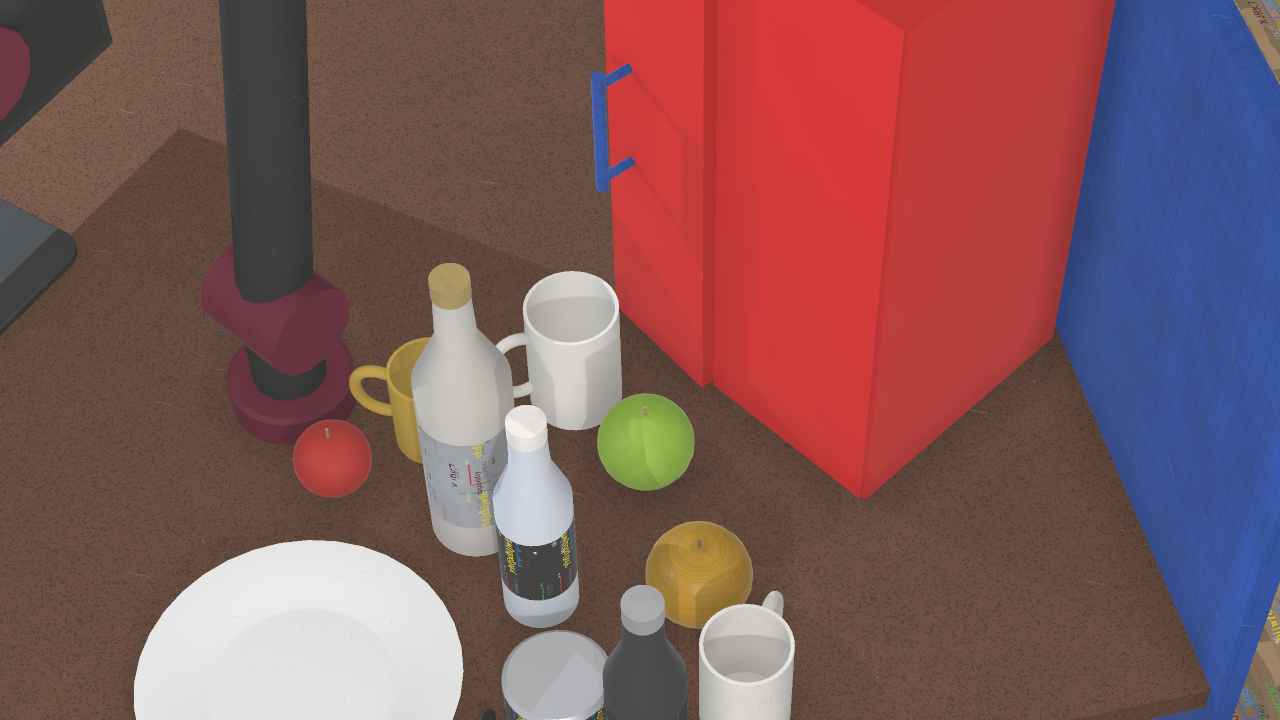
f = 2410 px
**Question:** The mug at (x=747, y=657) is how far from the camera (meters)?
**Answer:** The depth is 1.85 m.

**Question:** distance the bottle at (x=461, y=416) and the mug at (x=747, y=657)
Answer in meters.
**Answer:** About 0.29 m, straight-line.

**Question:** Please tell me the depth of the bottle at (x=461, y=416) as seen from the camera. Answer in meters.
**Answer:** 1.79 m from the camera.

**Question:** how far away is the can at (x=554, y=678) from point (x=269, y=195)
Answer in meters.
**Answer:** ~0.42 m

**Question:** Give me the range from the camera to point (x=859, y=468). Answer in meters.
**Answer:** The camera is 1.94 m from point (x=859, y=468).

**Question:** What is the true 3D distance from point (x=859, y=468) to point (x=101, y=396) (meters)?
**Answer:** I'd say 0.65 m.

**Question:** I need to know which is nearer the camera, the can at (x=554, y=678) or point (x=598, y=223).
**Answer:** Should be the can at (x=554, y=678).

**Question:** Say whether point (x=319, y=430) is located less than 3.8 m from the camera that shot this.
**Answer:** yes

